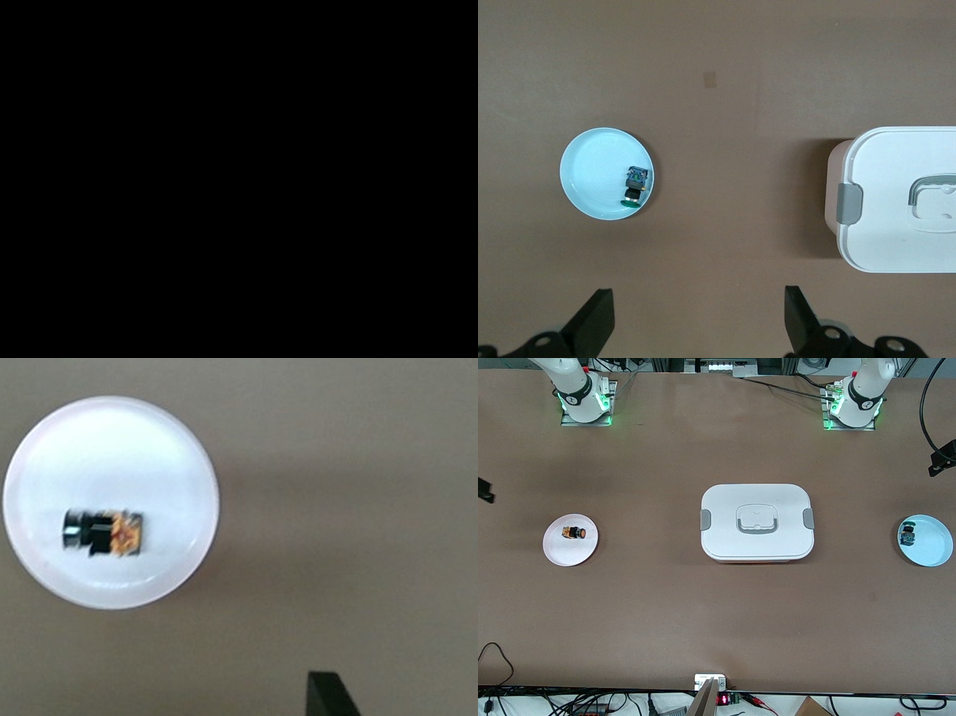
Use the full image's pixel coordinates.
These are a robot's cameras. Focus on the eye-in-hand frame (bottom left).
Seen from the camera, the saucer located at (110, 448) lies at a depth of 51 cm.
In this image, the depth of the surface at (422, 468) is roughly 53 cm.
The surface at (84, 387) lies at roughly 50 cm from the camera.
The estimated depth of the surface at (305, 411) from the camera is 52 cm.
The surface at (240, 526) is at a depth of 54 cm.
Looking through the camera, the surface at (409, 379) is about 51 cm away.
